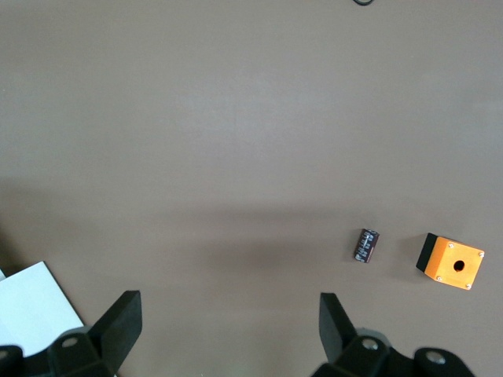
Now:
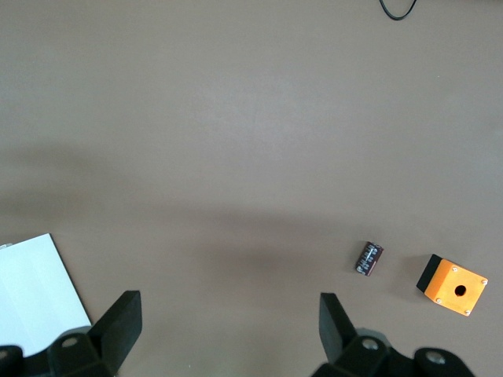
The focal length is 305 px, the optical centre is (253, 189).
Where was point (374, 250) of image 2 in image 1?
[370, 237]
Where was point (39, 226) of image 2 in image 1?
[32, 256]
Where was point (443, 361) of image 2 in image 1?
on the gripper
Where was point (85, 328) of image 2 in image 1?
hidden
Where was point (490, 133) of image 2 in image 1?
[469, 107]
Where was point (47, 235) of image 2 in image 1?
[41, 263]
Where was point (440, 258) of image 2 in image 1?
[436, 236]
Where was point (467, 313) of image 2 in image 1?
[468, 287]
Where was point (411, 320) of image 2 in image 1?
[415, 300]
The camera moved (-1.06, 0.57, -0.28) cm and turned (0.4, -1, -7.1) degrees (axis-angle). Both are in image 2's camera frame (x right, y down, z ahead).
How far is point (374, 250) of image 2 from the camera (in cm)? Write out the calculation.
In image 1: (370, 237)
Lens distortion: small
Without the rotation = (370, 237) rotated by (-0.4, 1, 7.1) degrees = (369, 254)
Shift in x = 369 - 374 = -5 px, too small to triangulate
Depth by eye ≈ 57.9 cm
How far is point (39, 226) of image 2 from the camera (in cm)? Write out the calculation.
In image 1: (32, 256)
Lens distortion: small
Without the rotation = (32, 256) rotated by (-0.4, 1, 7.1) degrees = (33, 230)
Shift in x = 33 - 39 = -6 px, too small to triangulate
Depth by eye ≈ 61.5 cm
